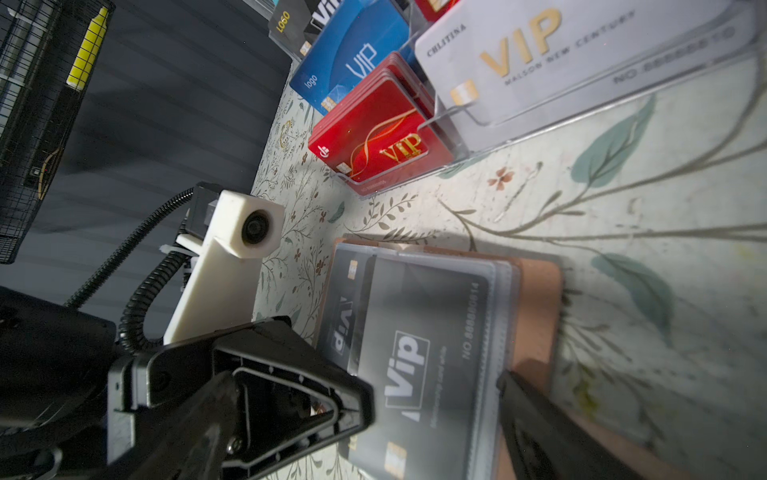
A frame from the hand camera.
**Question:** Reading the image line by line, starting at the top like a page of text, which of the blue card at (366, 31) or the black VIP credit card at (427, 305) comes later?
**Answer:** the black VIP credit card

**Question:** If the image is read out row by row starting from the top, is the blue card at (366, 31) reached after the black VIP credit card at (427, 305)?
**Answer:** no

